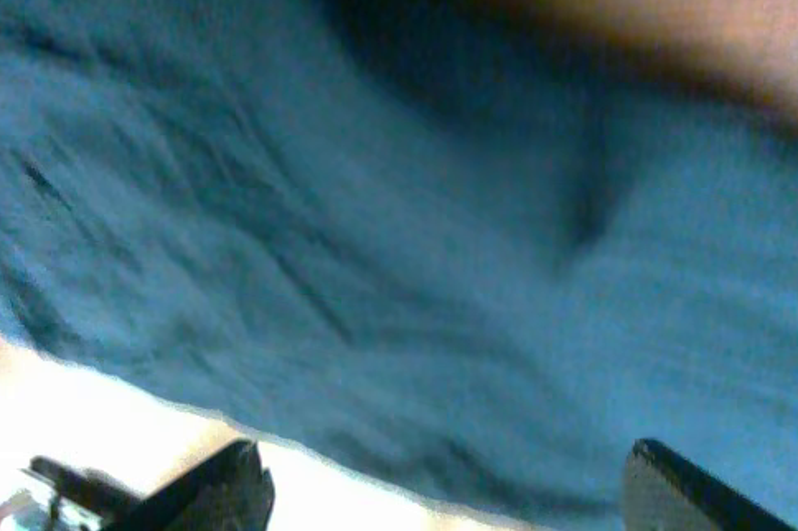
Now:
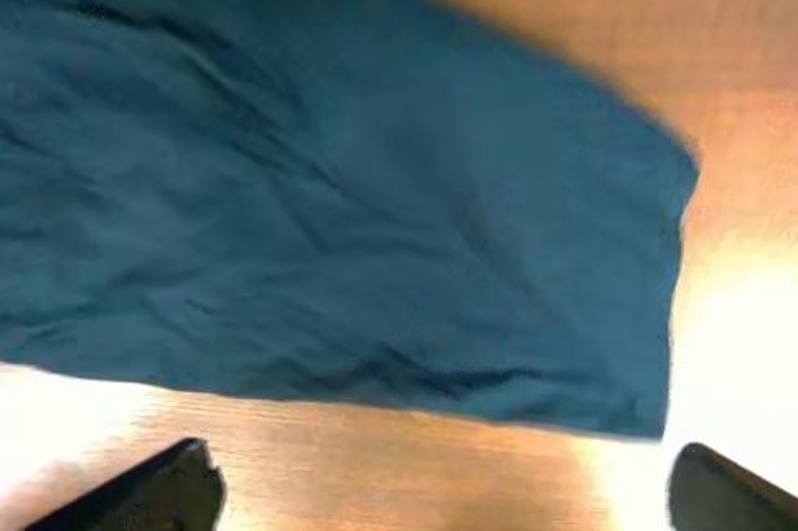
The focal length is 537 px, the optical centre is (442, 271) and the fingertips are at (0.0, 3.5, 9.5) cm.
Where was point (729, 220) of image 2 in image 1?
out of view
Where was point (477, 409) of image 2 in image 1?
out of view
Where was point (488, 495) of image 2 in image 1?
out of view
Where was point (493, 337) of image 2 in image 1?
[571, 457]
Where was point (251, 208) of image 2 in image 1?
[264, 281]
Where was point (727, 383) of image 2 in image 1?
out of view
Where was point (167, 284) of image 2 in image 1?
[212, 348]
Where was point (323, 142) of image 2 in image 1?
[325, 212]
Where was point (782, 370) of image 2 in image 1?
out of view
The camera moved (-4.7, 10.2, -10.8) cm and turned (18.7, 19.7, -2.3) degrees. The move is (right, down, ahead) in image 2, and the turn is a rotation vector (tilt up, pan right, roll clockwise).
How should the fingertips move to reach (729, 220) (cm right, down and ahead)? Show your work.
Match in image 1: out of view, so can't triangulate
Estimated depth ≈ 25.3 cm
Right of the camera ≈ 13.7 cm
Down from the camera ≈ -2.5 cm
Offset = (right, down, depth) - fingertips = (13.7, -2.5, 25.3) - (0.0, 3.5, 9.5) = (13.7, -6.0, 15.8) cm
Between the fingers? no
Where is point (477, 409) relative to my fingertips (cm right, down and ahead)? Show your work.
Match in image 1: out of view, so can't triangulate
Estimated depth ≈ 28.5 cm
Right of the camera = (x - centre x) × depth / focal length = (477 - 442) × 28.5 / 537 = 1.9 cm
Down from the camera = (y - centre y) × depth / focal length = (409 - 271) × 28.5 / 537 = 7.3 cm
Offset = (right, down, depth) - fingertips = (1.9, 7.3, 28.5) - (0.0, 3.5, 9.5) = (1.9, 3.8, 19.0) cm
Between the fingers? no
